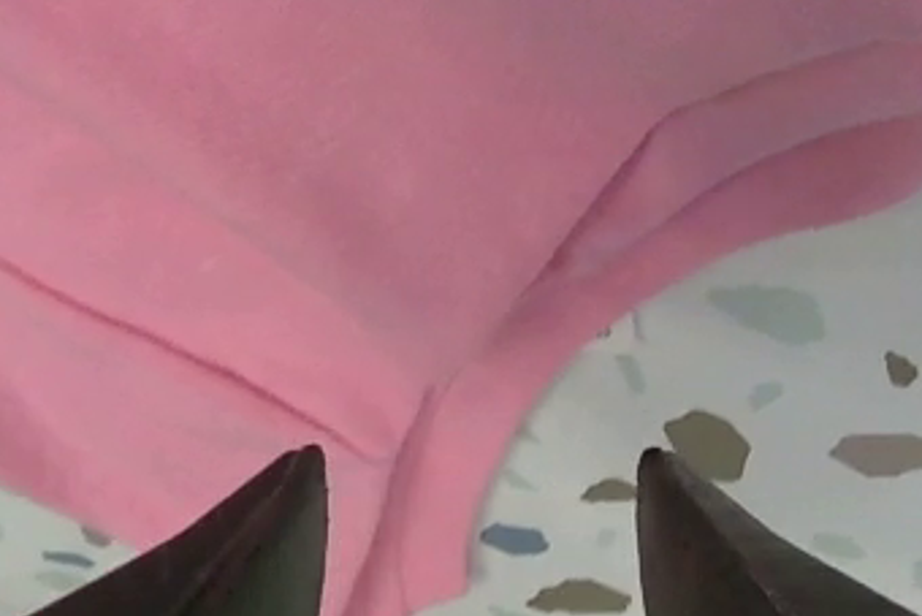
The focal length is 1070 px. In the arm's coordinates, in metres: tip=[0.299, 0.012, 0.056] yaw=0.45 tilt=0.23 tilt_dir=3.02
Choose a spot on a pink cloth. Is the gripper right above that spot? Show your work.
Pink cloth: at (161, 77)
Where the gripper would land: (526, 285)
Error right in the picture ≈ -0.055 m
Error up in the picture ≈ 0.036 m
Picture right, in the arm's axes = (cos(yaw), sin(yaw)) = (cos(0.45), sin(0.45)) = (0.900, 0.435)
Picture up, in the arm's axes = (-sin(yaw), cos(yaw)) = (-0.435, 0.900)
Move = error right * picture right + error up * picture up = -0.055 * (0.900, 0.435) + 0.036 * (-0.435, 0.900) = (-0.065, 0.008) m
Target = tip + move = (0.299, 0.012) + (-0.065, 0.008) = (0.234, 0.020) m
Length of the move = sqrt((-0.065)^2 + 0.008^2) = 0.065 m
Lined up (within 0.02 m)? 0.065 >= 0.02, so no
